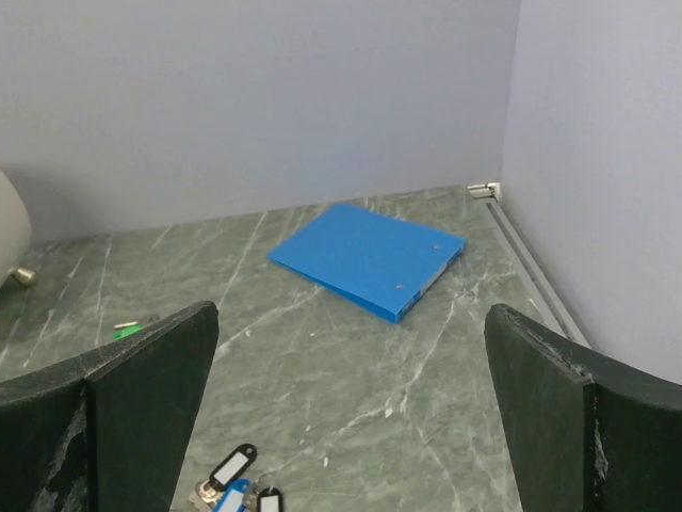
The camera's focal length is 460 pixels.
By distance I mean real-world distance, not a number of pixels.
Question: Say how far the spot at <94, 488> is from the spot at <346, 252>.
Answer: roughly 0.55 metres

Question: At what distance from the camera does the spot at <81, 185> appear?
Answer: Close to 0.69 metres.

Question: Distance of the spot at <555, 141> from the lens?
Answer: 0.54 metres or so.

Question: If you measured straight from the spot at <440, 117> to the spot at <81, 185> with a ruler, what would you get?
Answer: Best guess: 0.53 metres.

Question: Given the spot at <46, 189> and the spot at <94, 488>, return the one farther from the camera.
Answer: The spot at <46, 189> is the more distant one.

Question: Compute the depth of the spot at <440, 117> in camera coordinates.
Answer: 0.67 metres or so.

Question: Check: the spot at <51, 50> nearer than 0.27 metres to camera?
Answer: Nope

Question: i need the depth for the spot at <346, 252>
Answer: 0.63 metres, roughly.

